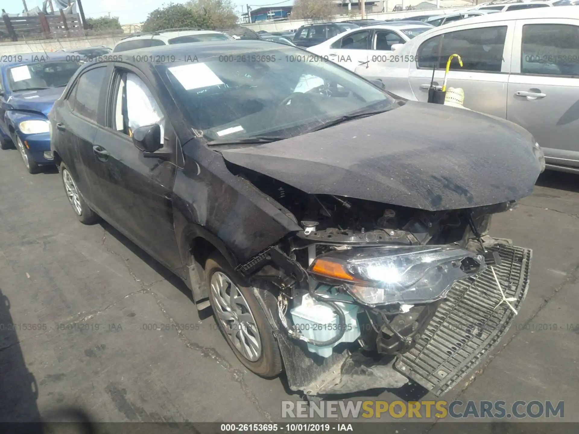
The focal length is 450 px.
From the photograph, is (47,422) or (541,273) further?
(541,273)

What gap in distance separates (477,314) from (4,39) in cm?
3444

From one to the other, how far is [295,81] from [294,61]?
0.38 metres

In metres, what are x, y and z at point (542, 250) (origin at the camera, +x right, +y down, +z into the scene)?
(2.07, 0.27, 3.67)

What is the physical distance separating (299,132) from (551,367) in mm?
2006

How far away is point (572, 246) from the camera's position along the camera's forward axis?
3.68 meters

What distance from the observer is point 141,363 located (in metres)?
2.90

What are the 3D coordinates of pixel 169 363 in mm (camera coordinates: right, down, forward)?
(-772, 936, 2881)

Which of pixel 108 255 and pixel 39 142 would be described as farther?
pixel 39 142

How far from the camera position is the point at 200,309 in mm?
2930

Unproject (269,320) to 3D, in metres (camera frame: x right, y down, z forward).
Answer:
(-0.10, 0.53, 2.29)

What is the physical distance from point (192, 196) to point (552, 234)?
3.15 m

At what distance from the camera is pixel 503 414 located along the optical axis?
7.67ft

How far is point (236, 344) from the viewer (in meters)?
2.75

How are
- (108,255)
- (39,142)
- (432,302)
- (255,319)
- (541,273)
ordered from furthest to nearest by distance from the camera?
(39,142) → (108,255) → (541,273) → (255,319) → (432,302)

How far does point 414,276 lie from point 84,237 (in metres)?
3.79

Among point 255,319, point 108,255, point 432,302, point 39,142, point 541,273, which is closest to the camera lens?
point 432,302

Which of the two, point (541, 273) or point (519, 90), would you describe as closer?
point (541, 273)

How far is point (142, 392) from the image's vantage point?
8.77 feet

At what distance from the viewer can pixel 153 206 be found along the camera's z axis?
9.73 ft

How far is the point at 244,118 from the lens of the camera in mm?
2822

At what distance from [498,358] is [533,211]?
2.18m

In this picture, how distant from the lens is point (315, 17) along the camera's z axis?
4069 centimetres
